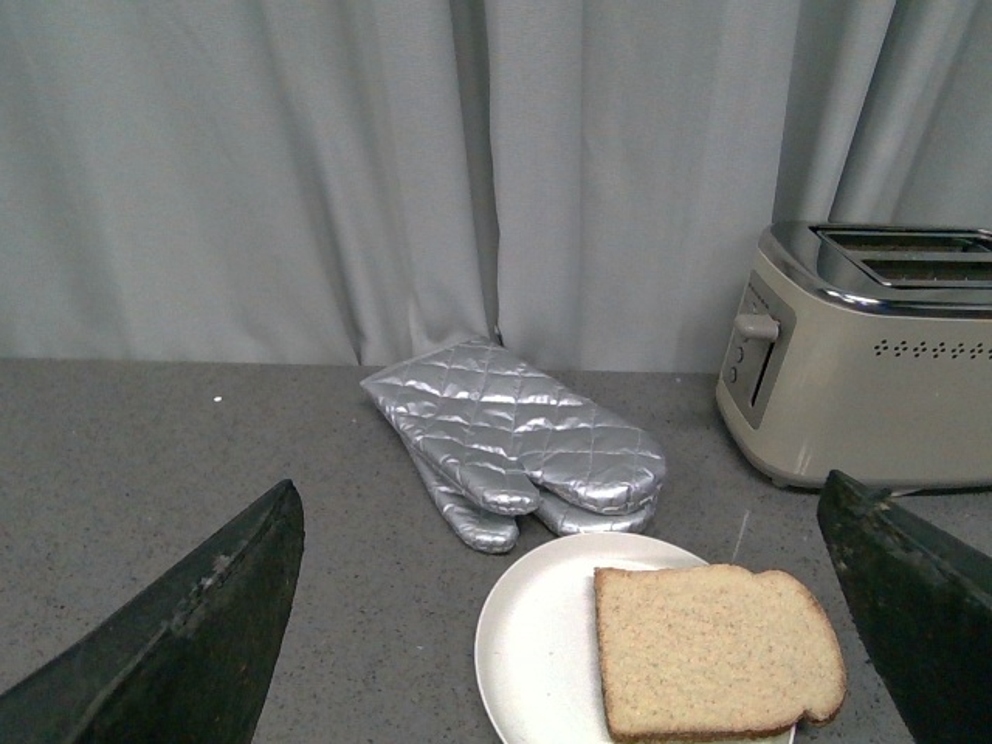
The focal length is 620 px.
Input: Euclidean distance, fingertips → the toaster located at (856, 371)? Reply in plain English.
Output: Measured at the fingertips, my distance to the toaster located at (856, 371) is 423 mm.
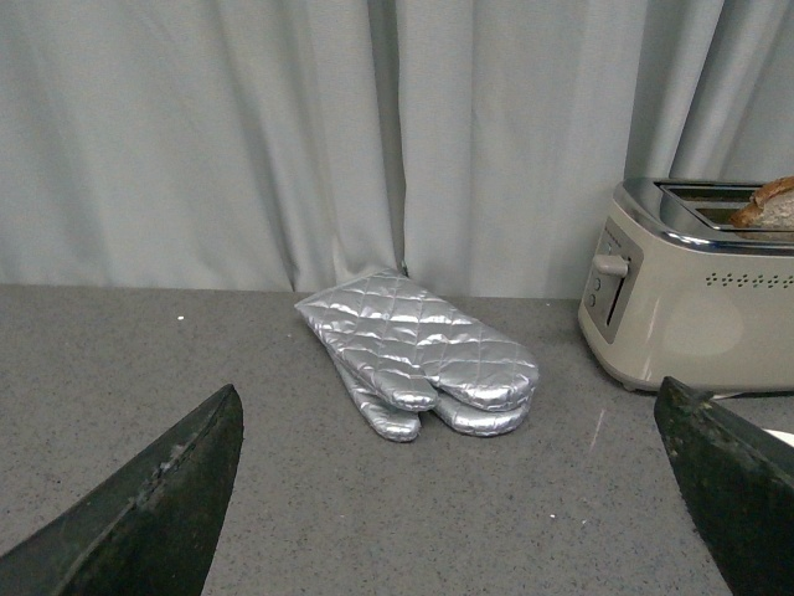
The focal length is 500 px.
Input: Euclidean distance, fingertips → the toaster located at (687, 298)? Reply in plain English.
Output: Measured at the fingertips, my distance to the toaster located at (687, 298) is 425 mm.
